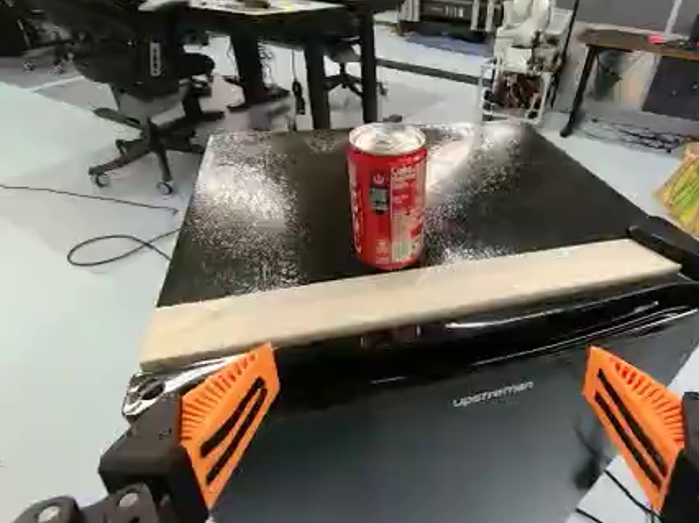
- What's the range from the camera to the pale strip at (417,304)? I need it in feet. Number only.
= 1
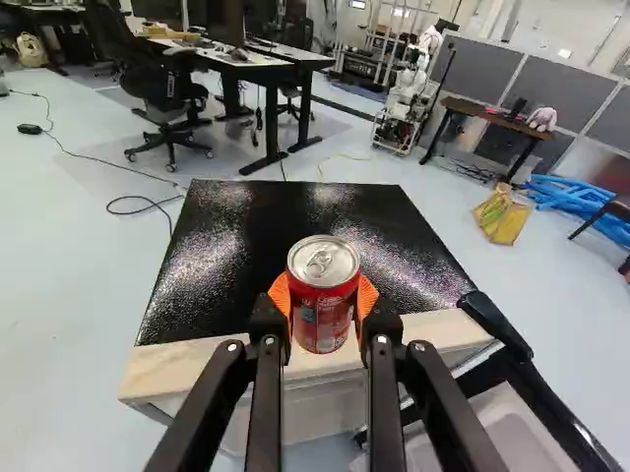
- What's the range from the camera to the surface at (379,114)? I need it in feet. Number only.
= 9
